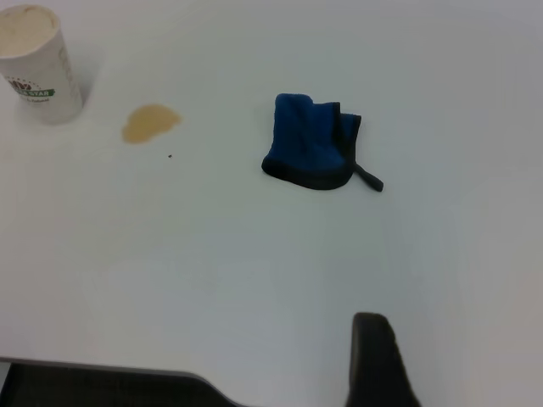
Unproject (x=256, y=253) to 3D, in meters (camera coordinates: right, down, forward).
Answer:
(-0.011, 0.047, 0.528)

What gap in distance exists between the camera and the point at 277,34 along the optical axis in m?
0.696

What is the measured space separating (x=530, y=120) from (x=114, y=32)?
54.2cm

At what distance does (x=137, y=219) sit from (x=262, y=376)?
0.702ft

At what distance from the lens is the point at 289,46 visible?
2.242 ft

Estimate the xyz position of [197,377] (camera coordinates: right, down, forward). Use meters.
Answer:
(-0.063, 0.153, 0.466)

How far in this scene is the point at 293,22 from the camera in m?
0.707

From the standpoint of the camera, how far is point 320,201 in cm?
55.7

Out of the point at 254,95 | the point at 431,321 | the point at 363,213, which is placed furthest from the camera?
the point at 254,95

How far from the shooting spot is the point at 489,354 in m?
0.467

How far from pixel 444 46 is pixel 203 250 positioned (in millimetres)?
412

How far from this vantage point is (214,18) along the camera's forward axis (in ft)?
2.355

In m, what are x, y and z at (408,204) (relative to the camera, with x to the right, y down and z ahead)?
(0.151, -0.003, 0.551)

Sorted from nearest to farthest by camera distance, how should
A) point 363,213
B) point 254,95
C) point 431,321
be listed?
point 431,321
point 363,213
point 254,95

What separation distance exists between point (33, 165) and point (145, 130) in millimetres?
132

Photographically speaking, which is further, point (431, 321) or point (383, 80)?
point (383, 80)

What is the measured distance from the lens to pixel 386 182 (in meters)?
0.566

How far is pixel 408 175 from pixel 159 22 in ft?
1.328

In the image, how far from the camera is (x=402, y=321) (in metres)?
0.485

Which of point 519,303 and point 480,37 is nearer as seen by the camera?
point 519,303

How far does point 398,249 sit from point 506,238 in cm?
10.9

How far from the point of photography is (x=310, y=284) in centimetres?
50.8

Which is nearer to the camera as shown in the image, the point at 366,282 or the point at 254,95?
the point at 366,282
